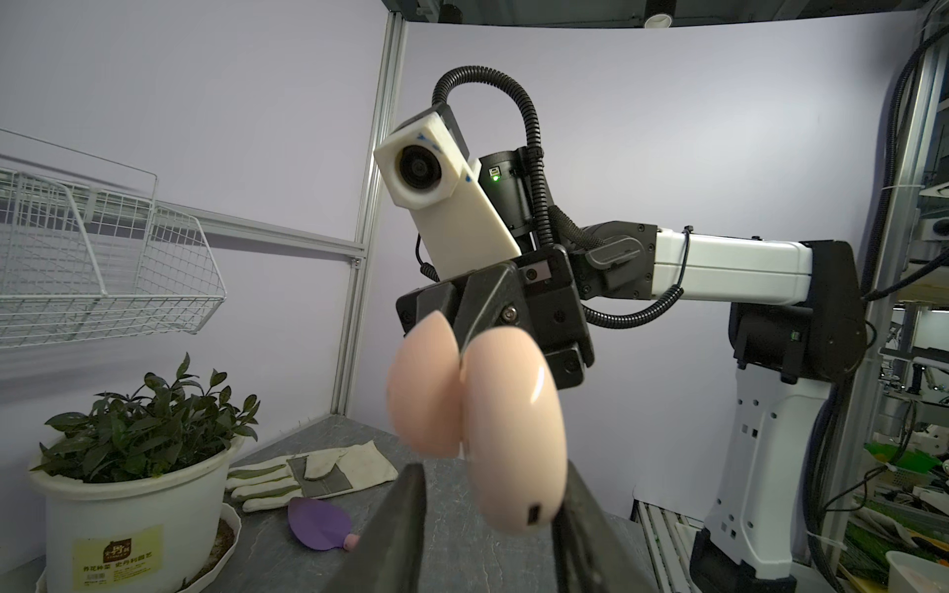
How far is the fingertip position from the potted plant?
41.5 centimeters

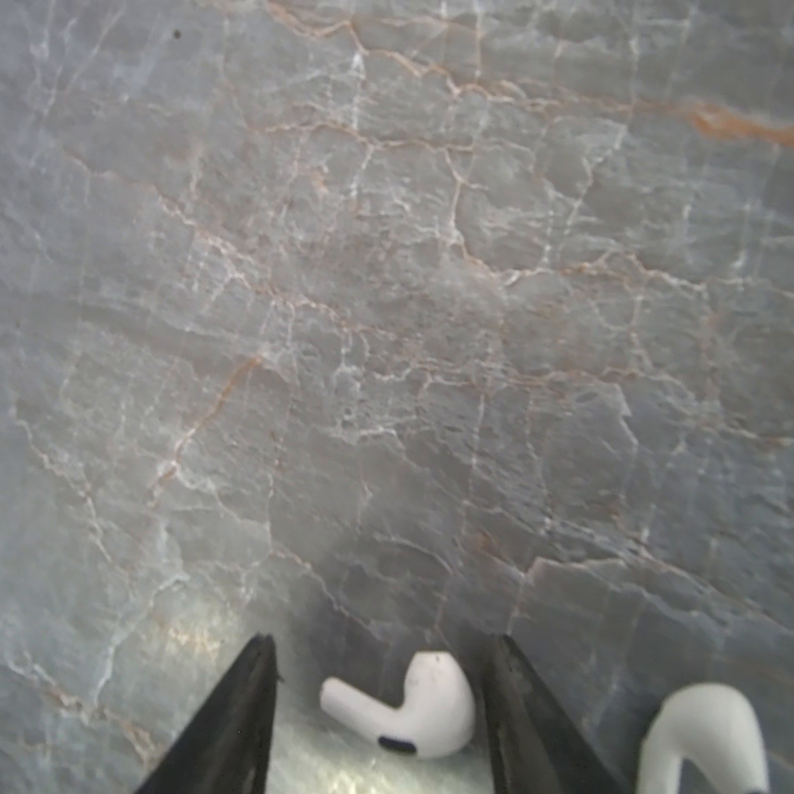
How far is the fingertip position from the white earbud near (429, 728)?
1.6 centimeters

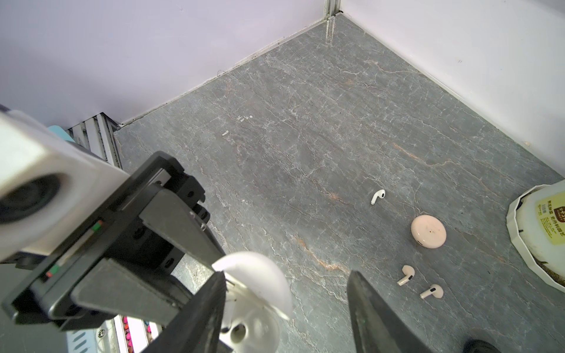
How far is the fingertip position from the white earbud near (409, 271)?
30.3 centimeters

